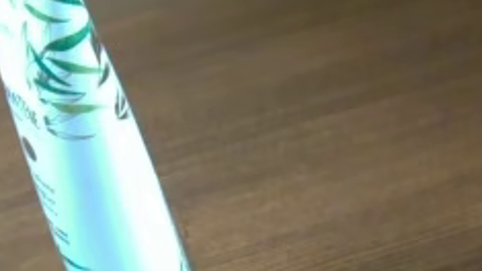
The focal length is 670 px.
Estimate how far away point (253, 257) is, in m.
0.341
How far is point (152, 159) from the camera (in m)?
0.430
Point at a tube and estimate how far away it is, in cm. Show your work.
Position in the image: (81, 140)
Edge pixels: (18, 135), (124, 96)
Size in the image = √((124 − 18)² + (135 − 96)²) = 113 px
Physical size ≈ 3.7 cm
Distance from the camera = focal length × physical size ÷ size in the image = 670 × 3.7 ÷ 113 = 21.9 cm
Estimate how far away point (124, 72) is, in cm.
52.6
